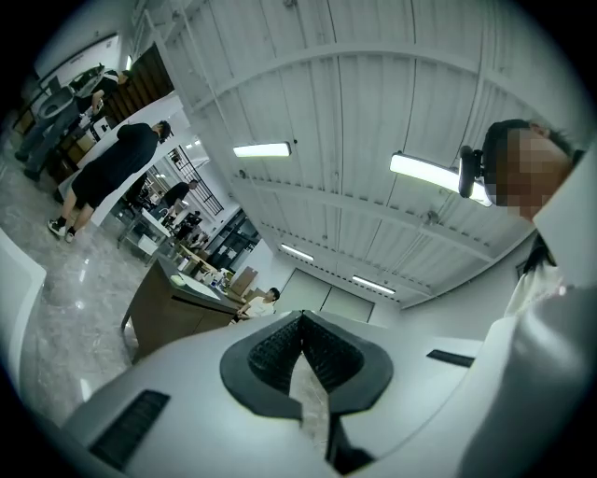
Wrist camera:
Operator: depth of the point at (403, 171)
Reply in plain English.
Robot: Looking through the camera, the point at (403, 171) is about 1.11 m away.
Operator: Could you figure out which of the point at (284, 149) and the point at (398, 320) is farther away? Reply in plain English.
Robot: Of the point at (284, 149) and the point at (398, 320), the more remote from the camera is the point at (398, 320).
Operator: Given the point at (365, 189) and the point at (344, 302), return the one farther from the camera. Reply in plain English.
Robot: Between the point at (365, 189) and the point at (344, 302), the more distant from the lens is the point at (344, 302).
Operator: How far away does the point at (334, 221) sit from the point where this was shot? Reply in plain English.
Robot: The point at (334, 221) is at a depth of 2.79 m.
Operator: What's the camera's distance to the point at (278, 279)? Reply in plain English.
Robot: The estimated depth of the point at (278, 279) from the camera is 5.29 m.
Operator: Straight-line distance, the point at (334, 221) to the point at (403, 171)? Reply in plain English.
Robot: The Euclidean distance from the point at (334, 221) to the point at (403, 171) measures 1.73 m.
